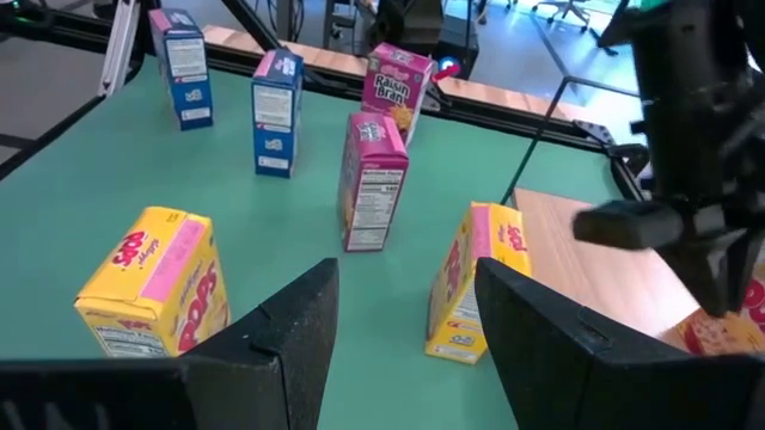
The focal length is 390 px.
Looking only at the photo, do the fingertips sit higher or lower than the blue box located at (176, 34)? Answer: In the photo, the fingertips appear lower than the blue box located at (176, 34).
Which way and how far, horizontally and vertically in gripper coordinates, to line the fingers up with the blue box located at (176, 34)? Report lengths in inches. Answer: Shift 9.3 in left and 3.6 in up.
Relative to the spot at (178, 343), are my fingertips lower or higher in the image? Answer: In the image, the fingertips appear higher than the spot at (178, 343).
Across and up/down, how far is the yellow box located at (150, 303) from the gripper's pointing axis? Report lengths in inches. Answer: It's 4.9 in left and 2.1 in down.
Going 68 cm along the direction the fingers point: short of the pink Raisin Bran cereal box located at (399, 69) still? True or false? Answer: False
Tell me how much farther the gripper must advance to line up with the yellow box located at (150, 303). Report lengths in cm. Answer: That'd be 6.7 cm.
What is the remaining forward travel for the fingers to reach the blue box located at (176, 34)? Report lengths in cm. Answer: Something like 36.7 cm.
